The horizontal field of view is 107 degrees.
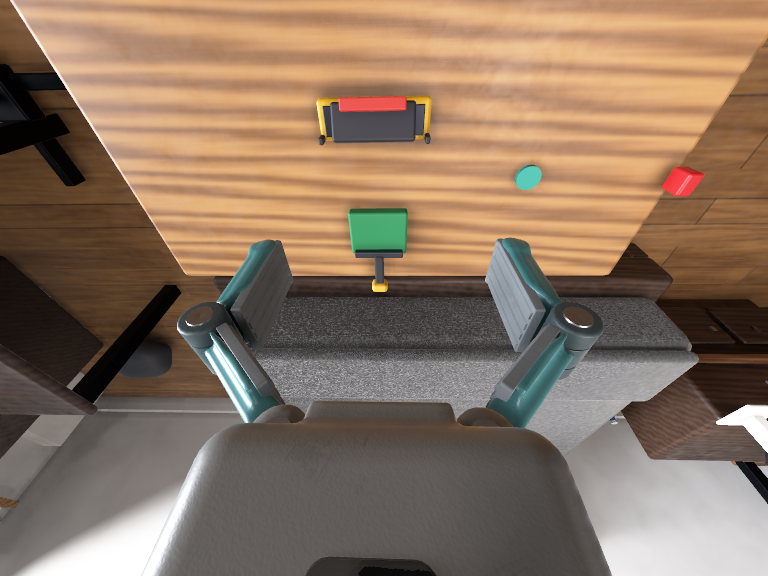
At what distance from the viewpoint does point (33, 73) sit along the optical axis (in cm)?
94.1

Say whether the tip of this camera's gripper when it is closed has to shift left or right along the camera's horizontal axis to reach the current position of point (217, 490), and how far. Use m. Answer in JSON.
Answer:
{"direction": "left", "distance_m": 0.029}

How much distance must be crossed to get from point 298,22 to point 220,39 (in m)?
0.118

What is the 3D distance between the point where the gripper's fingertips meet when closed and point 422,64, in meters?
0.432

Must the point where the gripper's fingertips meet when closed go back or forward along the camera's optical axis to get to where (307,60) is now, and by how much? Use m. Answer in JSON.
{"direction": "forward", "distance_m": 0.285}

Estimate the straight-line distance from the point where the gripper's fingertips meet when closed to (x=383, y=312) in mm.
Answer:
1059

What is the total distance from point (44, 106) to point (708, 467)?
179.21 inches

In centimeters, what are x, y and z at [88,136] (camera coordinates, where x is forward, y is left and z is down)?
(114.9, 120.1, -61.6)

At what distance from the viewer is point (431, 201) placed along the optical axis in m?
0.566

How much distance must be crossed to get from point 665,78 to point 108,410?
3991 mm

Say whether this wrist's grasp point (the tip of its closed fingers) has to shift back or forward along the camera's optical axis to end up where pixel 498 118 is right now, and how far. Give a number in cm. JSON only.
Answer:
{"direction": "forward", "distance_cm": 33.1}

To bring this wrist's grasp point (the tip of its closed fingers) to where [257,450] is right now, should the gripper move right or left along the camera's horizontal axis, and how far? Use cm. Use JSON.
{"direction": "left", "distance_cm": 2.5}

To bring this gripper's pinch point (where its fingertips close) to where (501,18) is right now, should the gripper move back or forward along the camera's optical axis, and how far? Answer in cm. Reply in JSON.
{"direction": "forward", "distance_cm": 25.0}

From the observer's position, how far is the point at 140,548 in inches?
76.80

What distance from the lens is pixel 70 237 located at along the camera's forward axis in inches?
58.40

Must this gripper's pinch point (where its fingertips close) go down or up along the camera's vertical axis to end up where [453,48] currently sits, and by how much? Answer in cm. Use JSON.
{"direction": "up", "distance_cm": 33.2}

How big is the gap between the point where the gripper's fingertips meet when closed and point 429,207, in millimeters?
473

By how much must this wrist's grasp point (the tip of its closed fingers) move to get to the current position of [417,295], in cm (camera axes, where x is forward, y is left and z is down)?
(116.1, -15.2, 4.8)

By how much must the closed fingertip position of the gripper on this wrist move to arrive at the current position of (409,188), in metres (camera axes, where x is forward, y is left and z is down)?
(0.414, -0.048, -0.180)

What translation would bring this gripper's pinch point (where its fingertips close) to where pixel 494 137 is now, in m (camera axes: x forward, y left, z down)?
(0.350, -0.188, -0.245)
